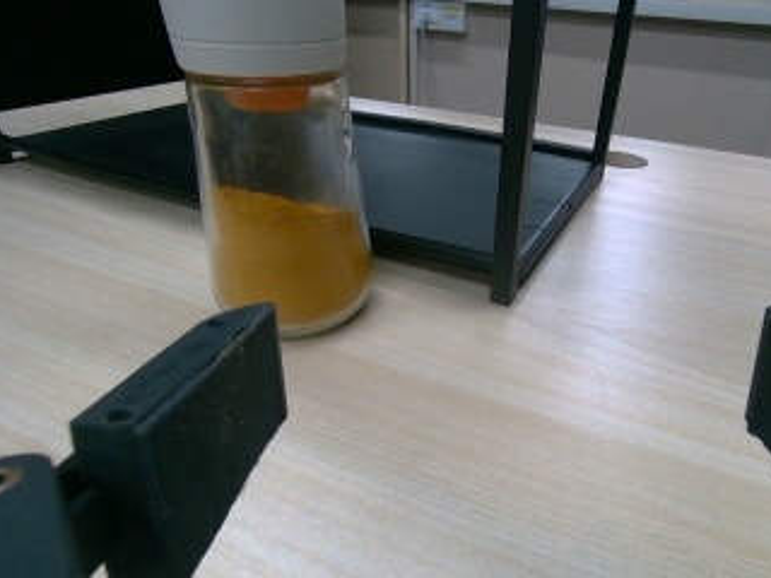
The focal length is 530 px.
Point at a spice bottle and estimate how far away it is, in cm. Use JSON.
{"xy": [256, 49], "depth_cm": 19.2}
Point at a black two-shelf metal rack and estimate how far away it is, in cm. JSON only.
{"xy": [473, 193], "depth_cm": 37.7}
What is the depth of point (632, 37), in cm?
140.1
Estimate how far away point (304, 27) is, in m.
0.19
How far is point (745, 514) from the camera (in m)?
0.18
